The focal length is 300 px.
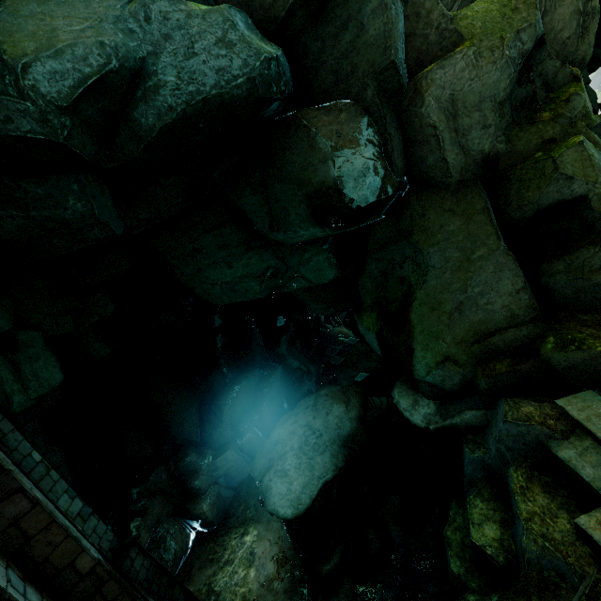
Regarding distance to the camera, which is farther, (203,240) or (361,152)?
(203,240)

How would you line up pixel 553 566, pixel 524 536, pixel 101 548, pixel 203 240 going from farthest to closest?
1. pixel 203 240
2. pixel 101 548
3. pixel 524 536
4. pixel 553 566

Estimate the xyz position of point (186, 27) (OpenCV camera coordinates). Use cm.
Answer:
(-218, -522, 575)

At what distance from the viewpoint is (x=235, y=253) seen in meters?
11.1

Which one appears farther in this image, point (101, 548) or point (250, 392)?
point (250, 392)

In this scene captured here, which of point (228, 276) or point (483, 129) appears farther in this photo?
point (228, 276)

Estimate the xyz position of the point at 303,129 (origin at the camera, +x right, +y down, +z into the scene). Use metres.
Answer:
(0.08, -4.20, 7.37)

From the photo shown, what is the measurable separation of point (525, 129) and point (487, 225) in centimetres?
292

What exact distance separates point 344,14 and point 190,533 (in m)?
22.3

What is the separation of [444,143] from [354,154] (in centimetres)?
246

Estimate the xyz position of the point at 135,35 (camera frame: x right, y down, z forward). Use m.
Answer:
(-3.03, -4.88, 5.53)

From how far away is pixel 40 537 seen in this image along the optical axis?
4.05m

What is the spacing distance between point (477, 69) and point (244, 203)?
700 cm

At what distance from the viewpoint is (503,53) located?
7.12 meters

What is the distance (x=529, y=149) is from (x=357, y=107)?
476cm

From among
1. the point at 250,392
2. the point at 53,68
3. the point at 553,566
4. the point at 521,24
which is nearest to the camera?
the point at 53,68

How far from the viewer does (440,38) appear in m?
7.76

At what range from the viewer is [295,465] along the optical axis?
11.4 metres

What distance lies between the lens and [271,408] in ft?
69.8

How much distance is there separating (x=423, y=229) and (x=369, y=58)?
4.30m

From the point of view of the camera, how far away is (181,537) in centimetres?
1592

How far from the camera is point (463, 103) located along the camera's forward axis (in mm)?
7598

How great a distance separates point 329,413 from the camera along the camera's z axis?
12844mm
